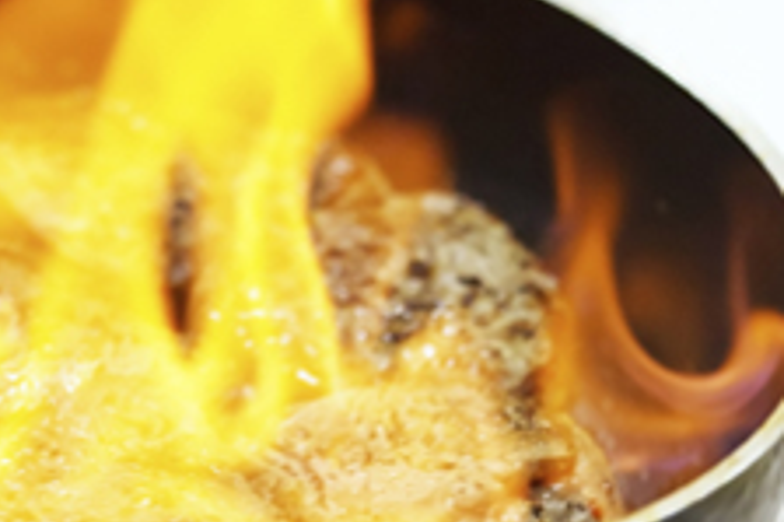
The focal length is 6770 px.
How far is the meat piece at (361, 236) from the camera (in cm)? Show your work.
Endpoints: (374, 162), (345, 349)
True size ≈ 3.8 cm
Size in pixels = √((374 - 345)² + (349 - 162)²) = 189 px
Depth = focal length × true size / size in pixels = 6770 × 3.8 / 189 = 136.1 cm
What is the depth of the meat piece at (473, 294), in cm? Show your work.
Endpoints: (430, 191), (393, 348)
True size ≈ 3.2 cm
Size in pixels = √((430 - 393)² + (348 - 191)²) = 161 px
Depth = focal length × true size / size in pixels = 6770 × 3.2 / 161 = 134.6 cm
